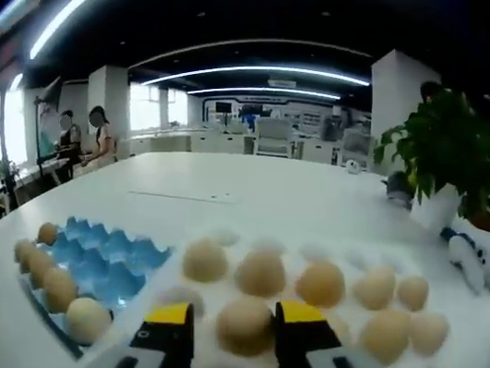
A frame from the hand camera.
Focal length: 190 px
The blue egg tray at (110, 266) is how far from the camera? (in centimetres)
16.6cm

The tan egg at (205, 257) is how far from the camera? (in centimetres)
16.3cm

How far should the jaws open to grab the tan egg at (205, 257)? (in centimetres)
3.8cm

